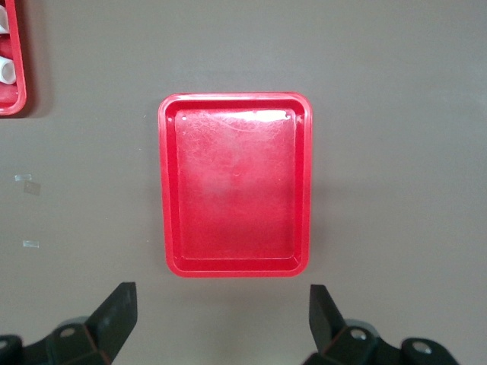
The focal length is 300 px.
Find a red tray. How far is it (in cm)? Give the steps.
Location: (233, 182)
Opposite edges: (235, 93), (237, 277)
Apparent size = sqrt((237 - 235)**2 + (277 - 93)**2) = 184 px
Physical size ~ 33.0 cm
Distance from the camera = focal length * physical size / apparent size = 300 * 33.0 / 184 = 53.8 cm
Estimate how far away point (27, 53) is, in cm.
51.8
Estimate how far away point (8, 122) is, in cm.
53.7
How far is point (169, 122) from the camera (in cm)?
51.5
